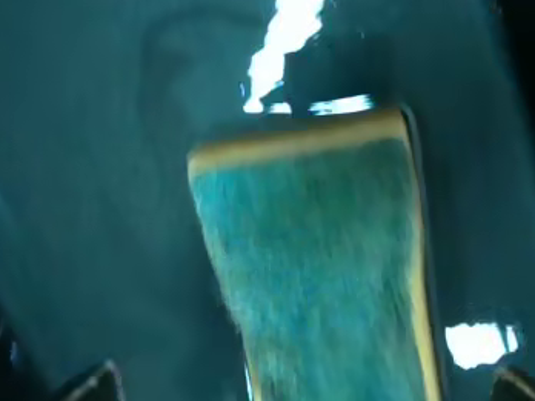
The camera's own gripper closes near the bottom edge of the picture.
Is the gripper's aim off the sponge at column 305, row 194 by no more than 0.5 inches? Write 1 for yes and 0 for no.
0
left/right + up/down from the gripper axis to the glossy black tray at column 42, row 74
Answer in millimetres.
76 millimetres left; 47 millimetres up.
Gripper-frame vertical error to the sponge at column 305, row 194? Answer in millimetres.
24 millimetres up.
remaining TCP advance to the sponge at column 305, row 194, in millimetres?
Approximately 39 millimetres.
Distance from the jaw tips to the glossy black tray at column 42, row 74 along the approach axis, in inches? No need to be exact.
Approximately 3 inches.
